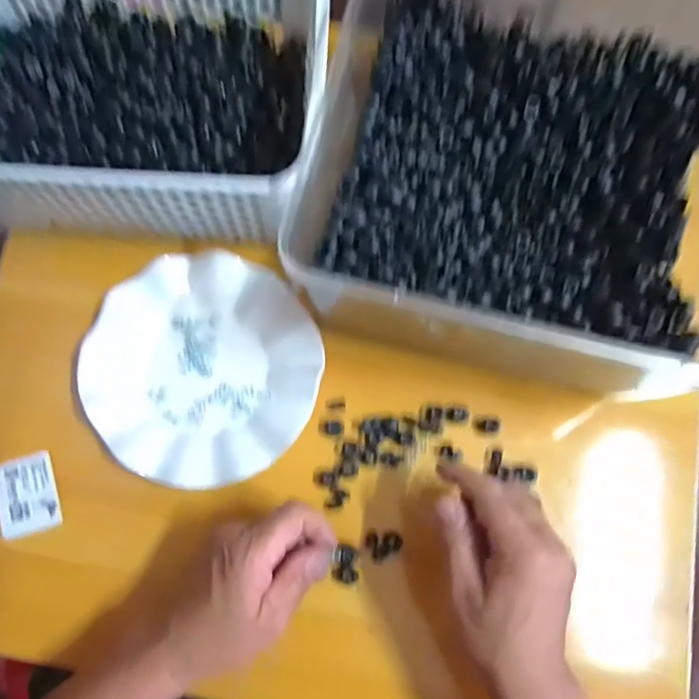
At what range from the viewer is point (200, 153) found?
1.368 ft

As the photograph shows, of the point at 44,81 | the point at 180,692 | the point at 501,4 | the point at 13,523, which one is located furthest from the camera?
the point at 501,4

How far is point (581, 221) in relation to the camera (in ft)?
1.510

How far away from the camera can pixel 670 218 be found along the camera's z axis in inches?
17.35

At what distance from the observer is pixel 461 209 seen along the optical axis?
43.7cm

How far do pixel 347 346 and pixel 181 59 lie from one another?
0.890 feet

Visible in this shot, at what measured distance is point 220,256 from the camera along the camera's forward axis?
0.419 meters

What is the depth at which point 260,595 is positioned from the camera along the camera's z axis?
299 millimetres

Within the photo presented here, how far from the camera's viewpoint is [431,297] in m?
0.377

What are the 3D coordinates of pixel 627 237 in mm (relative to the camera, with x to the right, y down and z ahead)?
(218, -86, 453)

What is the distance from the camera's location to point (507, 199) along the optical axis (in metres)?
0.465

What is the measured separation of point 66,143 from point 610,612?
1.916 feet

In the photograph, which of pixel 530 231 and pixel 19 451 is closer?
pixel 19 451

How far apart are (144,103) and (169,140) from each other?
0.038 meters

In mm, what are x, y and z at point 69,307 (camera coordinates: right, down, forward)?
(-248, -36, 433)

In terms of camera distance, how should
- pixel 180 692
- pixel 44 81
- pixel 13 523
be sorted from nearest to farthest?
pixel 180 692 → pixel 13 523 → pixel 44 81

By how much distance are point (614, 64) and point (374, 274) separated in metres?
0.261

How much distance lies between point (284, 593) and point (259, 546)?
37mm

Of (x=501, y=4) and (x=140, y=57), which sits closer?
(x=140, y=57)

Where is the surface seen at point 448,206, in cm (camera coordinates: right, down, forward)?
(7.4, -10.9, 42.9)

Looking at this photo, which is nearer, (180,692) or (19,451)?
(180,692)

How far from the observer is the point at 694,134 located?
44.5cm

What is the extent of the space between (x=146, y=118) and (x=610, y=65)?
0.364 meters
